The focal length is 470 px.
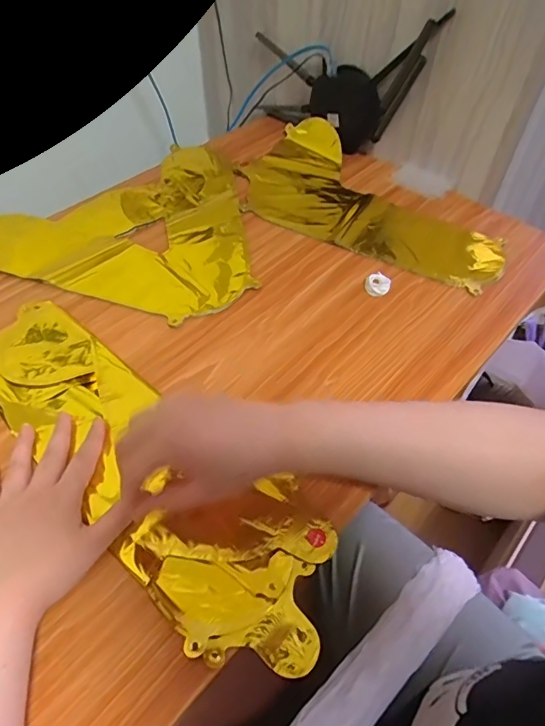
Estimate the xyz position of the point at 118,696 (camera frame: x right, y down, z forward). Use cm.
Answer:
(-10.1, 21.9, 30.5)

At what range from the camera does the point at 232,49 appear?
79.1 centimetres

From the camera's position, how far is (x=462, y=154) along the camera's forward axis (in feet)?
2.117

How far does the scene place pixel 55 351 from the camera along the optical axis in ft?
1.565

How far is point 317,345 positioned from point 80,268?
11.93 inches

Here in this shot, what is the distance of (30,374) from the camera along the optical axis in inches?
18.12

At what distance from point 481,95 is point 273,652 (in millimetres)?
649

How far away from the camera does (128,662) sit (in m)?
0.316

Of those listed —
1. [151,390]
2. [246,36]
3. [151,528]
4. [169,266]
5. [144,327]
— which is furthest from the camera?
[246,36]

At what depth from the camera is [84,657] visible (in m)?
0.318

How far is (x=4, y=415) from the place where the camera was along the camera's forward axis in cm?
43.4

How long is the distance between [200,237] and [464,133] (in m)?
0.379

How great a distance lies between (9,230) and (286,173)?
0.393 metres

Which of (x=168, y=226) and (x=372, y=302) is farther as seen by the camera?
(x=168, y=226)

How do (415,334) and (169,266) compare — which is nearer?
(415,334)

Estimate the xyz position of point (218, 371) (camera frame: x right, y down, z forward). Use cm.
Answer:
(-5.6, 0.9, 48.2)

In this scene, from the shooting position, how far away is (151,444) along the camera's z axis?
36.5 centimetres

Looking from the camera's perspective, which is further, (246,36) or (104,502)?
(246,36)

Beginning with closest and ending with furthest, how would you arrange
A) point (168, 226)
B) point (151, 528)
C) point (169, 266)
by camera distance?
1. point (151, 528)
2. point (169, 266)
3. point (168, 226)

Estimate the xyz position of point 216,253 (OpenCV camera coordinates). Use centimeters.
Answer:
(-7.0, -13.7, 57.8)

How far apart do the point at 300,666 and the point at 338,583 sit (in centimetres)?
30.2

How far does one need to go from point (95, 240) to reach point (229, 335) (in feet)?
0.767

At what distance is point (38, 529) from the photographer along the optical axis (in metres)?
0.338
